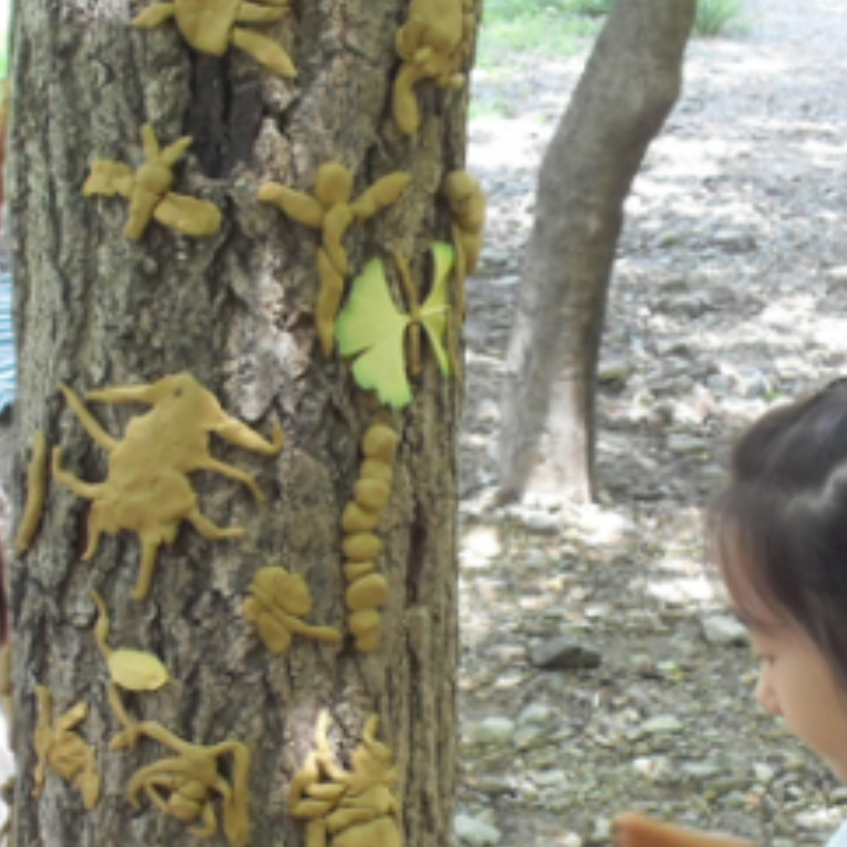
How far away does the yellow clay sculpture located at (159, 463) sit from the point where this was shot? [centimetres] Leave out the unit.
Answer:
139.9
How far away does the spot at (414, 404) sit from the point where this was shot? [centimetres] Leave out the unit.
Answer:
142.5
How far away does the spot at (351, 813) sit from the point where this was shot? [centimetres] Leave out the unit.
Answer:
144.5
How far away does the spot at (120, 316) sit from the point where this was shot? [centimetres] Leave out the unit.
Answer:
140.5
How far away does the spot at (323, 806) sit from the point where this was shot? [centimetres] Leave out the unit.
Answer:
144.0
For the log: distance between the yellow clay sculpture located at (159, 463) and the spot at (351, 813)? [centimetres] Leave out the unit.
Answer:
22.1
